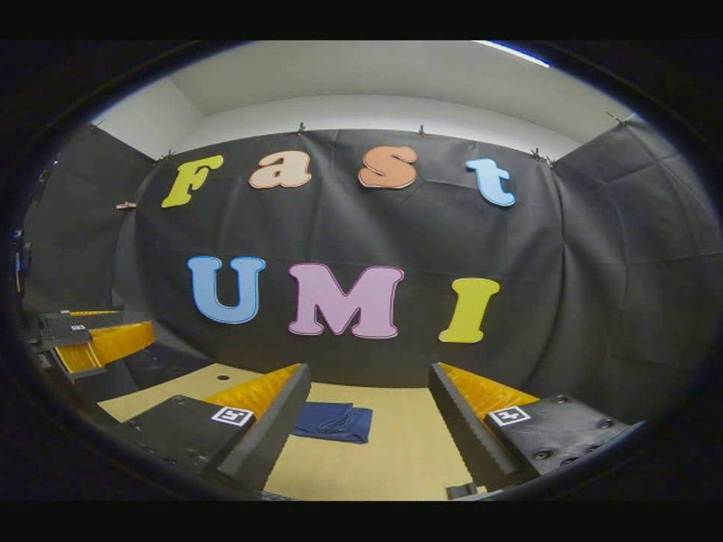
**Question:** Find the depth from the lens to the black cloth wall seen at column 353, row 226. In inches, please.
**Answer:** 27.7 in, roughly.

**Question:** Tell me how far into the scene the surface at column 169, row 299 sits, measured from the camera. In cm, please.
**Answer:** Roughly 63.6 cm from the viewpoint.

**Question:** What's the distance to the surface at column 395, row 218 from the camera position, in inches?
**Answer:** Looks like 27.5 in.

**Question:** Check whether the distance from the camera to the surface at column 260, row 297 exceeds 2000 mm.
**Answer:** no

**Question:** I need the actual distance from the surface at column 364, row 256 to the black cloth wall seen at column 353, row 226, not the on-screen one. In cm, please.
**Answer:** 11.2 cm

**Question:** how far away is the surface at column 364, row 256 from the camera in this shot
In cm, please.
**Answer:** The depth is 70.6 cm.

